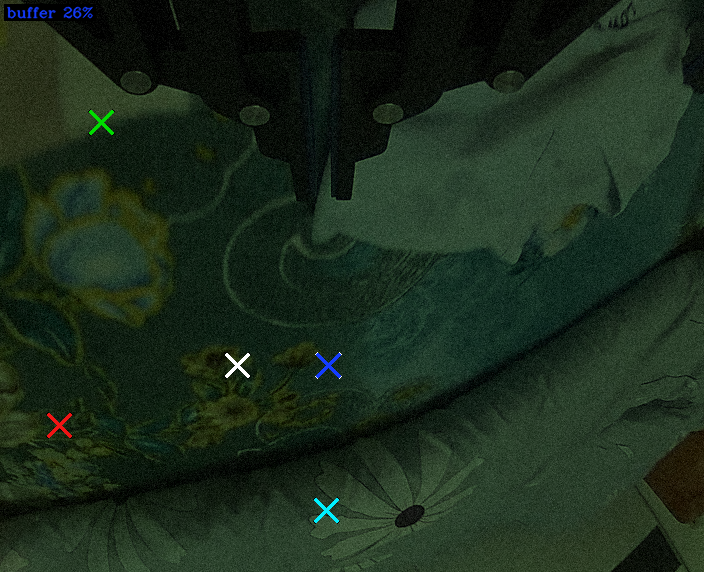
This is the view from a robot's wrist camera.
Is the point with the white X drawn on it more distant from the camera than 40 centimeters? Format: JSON {"value": false}
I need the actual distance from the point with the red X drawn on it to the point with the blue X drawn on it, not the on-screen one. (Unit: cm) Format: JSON {"value_cm": 20.1}
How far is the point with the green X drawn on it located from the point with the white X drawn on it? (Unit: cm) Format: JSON {"value_cm": 16.5}
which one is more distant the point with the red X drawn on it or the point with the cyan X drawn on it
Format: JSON {"value": "point with the cyan X drawn on it"}
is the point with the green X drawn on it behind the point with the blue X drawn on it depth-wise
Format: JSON {"value": false}
